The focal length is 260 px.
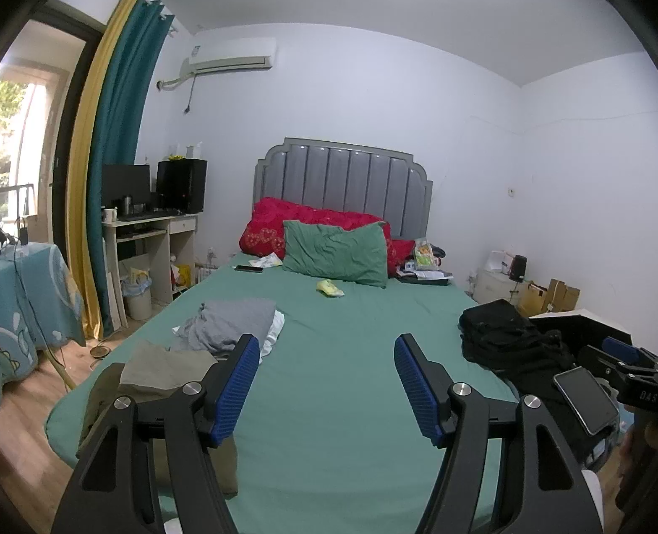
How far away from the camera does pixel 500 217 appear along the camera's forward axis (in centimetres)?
214.6

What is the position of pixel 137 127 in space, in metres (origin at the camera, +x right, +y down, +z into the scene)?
(-1.452, -1.073, 1.345)

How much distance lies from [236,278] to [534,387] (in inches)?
52.40

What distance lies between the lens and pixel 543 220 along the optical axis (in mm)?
2140

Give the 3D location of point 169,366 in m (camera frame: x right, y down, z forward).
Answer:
(-0.332, 0.205, 0.434)

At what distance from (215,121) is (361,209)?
4.858ft

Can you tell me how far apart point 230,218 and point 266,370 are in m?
1.69

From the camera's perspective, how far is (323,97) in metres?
1.81

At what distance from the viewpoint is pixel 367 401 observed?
54.8cm

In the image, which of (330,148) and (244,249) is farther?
(330,148)

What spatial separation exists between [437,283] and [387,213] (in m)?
0.79

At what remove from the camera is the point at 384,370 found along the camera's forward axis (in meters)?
0.68

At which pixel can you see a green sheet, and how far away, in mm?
[351,373], 650 mm

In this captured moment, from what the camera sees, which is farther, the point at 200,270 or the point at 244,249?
the point at 200,270

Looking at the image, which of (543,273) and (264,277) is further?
(543,273)

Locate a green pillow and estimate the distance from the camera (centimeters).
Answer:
(336,253), 143.9 centimeters

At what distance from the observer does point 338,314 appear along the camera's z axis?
99.8 centimetres

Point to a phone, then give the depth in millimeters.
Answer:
[248, 269], 1393 millimeters

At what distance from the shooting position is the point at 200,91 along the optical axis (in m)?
1.72

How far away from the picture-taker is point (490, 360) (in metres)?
0.68

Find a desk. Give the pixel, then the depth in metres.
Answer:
(150, 247), 1.597 metres
